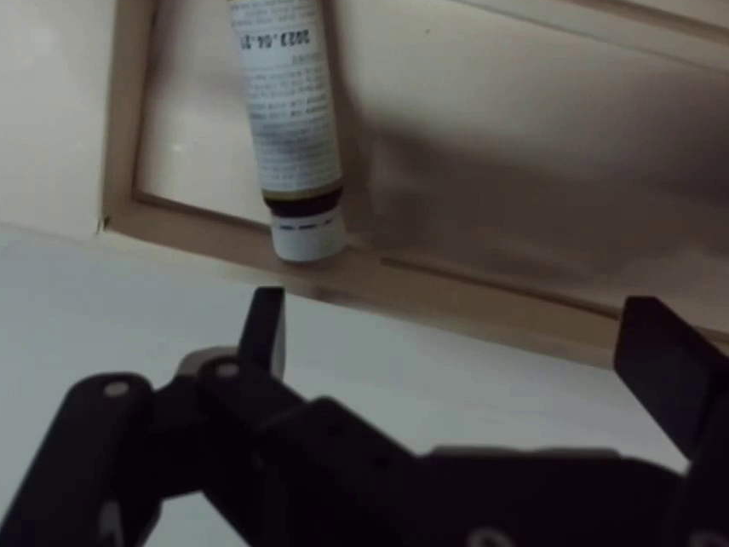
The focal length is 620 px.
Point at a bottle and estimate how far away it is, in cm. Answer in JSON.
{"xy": [276, 8], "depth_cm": 15.3}
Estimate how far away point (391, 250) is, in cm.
19.8
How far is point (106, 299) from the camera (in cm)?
21.5
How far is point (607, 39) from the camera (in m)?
0.163
